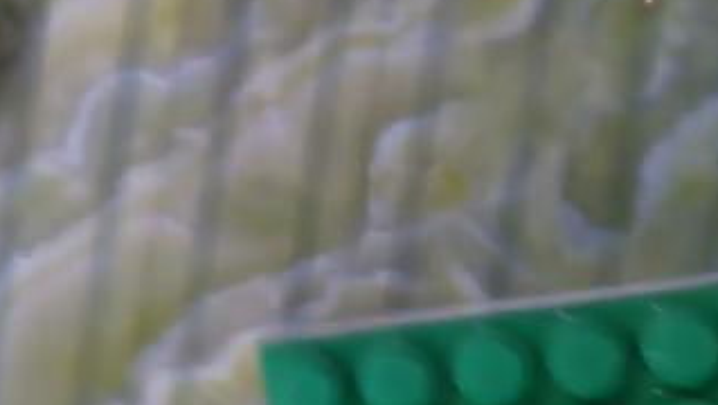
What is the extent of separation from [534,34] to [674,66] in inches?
2.17

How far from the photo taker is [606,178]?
1.342 ft

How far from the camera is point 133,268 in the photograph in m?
0.399

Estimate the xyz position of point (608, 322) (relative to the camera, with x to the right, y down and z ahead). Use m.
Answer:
(0.083, 0.041, 0.348)

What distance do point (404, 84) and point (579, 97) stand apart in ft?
0.225

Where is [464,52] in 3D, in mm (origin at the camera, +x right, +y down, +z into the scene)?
(41, -59, 407)

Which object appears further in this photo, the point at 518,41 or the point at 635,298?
the point at 518,41

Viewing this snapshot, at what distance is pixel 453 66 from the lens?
0.406m

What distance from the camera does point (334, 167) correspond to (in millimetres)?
404

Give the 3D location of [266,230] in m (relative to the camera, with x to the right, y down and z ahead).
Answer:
(-0.037, 0.011, 0.402)

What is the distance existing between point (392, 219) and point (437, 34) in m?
0.075

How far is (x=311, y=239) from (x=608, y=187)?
0.118 meters

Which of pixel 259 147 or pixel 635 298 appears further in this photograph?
pixel 259 147

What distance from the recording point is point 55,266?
1.304 ft

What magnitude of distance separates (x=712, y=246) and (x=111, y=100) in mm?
243

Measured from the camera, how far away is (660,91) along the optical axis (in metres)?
0.410

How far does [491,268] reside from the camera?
0.406m

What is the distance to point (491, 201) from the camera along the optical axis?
1.334 ft

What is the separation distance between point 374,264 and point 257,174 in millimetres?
59

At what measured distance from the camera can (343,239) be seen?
40.3 cm

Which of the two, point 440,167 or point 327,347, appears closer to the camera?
point 327,347
